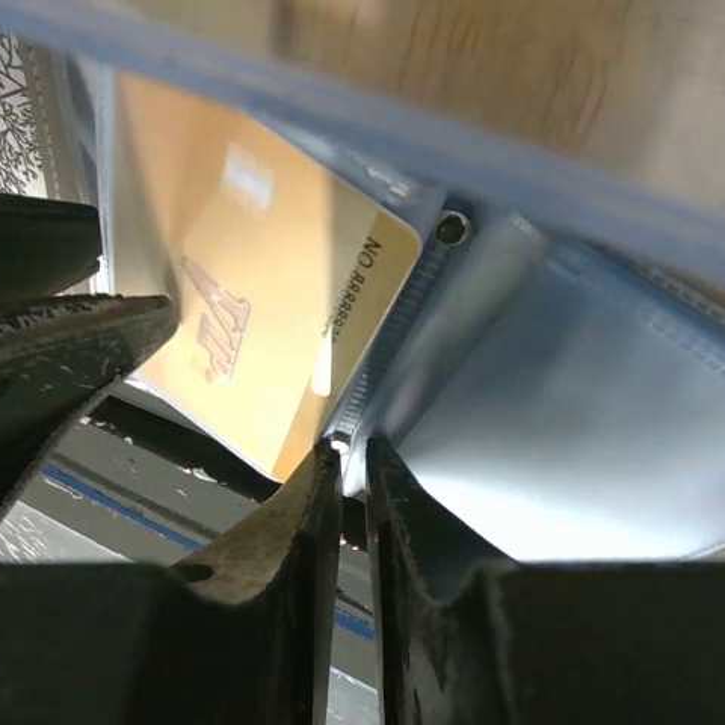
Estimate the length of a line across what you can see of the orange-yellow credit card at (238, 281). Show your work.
Actual size ≈ 5.5 cm
Edge pixels: (113, 194), (357, 364)
Size in the image = √((357 − 113)² + (364 − 194)²) = 297 px
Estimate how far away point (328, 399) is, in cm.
12.7
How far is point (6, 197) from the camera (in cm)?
11.4
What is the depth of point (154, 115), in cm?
10.6
